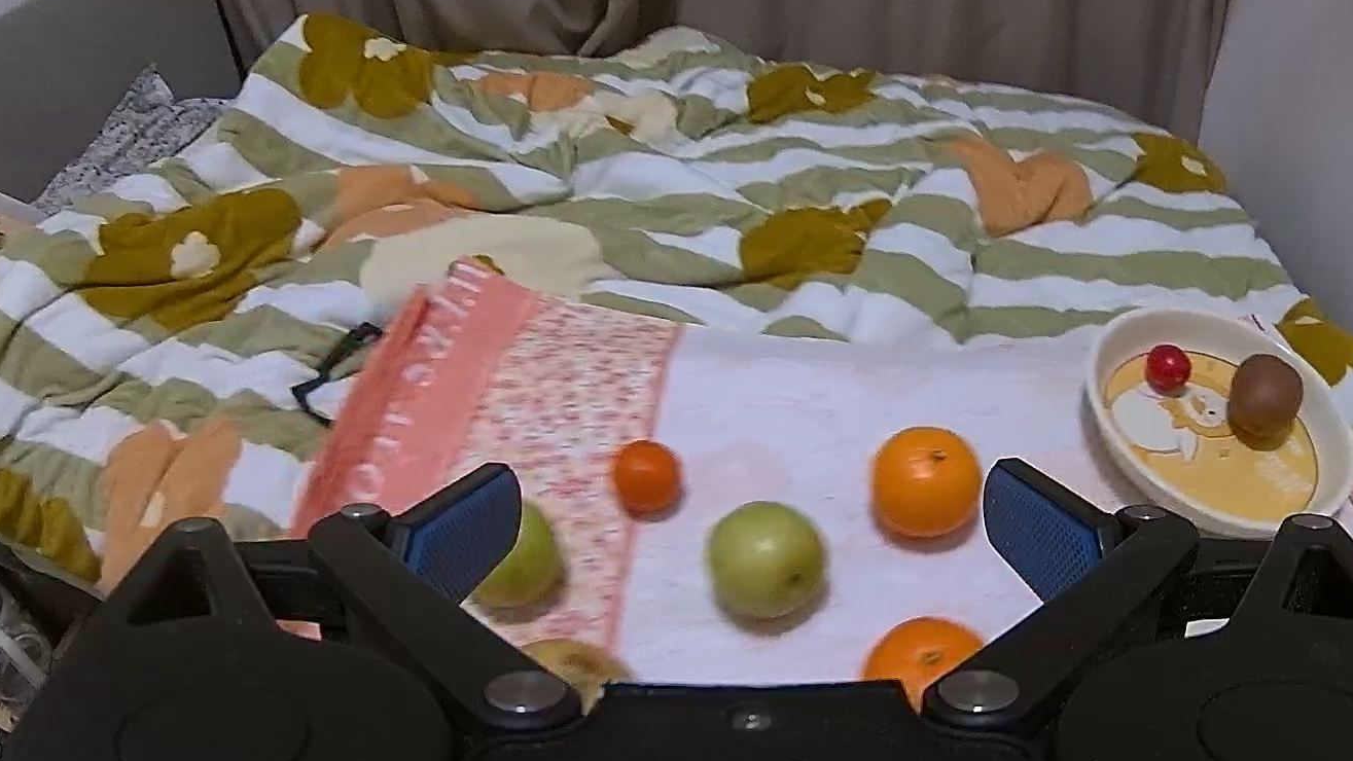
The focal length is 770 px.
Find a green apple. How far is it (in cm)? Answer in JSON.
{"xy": [766, 557], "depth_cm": 32.1}
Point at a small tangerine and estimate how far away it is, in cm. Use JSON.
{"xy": [647, 477], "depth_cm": 37.8}
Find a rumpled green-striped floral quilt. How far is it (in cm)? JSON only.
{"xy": [650, 156], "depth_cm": 102.3}
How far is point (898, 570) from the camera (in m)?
0.363
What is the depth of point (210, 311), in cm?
78.3
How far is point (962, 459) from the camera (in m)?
0.367
